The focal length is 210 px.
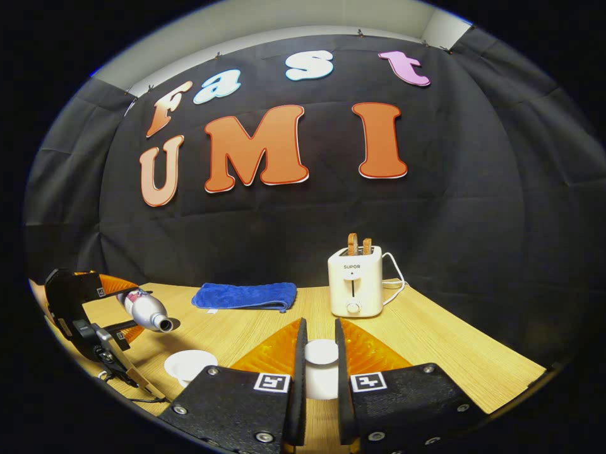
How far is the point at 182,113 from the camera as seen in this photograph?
654 mm

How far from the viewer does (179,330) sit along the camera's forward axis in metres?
0.38

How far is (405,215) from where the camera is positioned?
57.1 cm

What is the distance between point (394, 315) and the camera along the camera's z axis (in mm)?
377

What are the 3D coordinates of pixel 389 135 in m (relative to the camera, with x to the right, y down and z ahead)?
(0.268, -0.333, 0.535)

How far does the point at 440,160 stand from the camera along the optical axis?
1.666 feet

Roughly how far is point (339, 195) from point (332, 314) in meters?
0.39

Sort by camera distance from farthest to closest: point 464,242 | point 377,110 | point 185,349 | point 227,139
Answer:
point 227,139, point 377,110, point 464,242, point 185,349

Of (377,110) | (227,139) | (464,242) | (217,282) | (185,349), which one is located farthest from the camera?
(217,282)

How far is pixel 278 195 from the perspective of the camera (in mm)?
631

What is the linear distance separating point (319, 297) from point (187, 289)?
549 millimetres

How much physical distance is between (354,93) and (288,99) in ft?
0.77

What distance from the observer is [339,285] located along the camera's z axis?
0.42 m

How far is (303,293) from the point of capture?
0.63m

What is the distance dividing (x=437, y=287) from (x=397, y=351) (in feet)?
1.37

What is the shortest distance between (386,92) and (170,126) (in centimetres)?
91.5

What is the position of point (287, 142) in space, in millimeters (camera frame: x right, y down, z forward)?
(-54, -313, 603)

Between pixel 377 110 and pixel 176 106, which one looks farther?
pixel 176 106

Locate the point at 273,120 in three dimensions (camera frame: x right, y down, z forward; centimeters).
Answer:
(-10.8, -41.8, 60.2)

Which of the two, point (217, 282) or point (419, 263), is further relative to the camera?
point (217, 282)

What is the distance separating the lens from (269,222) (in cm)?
64.8

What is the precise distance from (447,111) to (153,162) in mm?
1206

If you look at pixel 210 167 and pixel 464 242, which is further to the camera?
pixel 210 167
